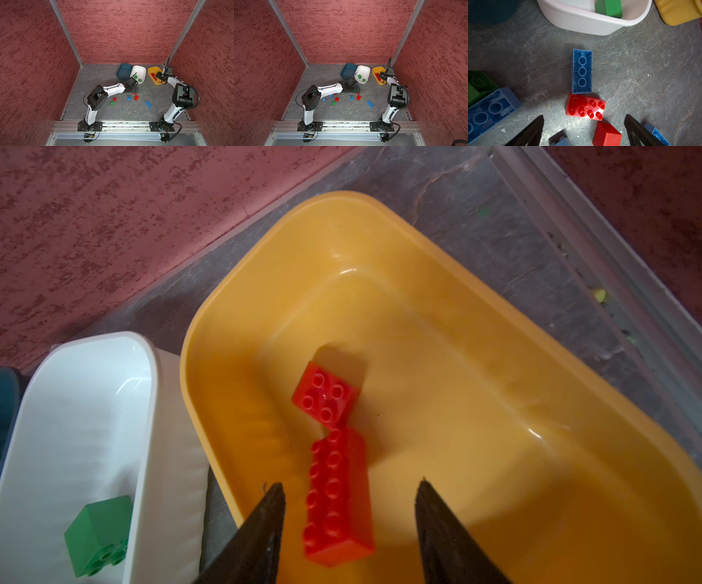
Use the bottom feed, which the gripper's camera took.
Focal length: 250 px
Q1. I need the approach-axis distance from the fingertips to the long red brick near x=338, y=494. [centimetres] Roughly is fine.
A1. 2 centimetres

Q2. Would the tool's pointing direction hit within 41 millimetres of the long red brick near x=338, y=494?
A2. Yes

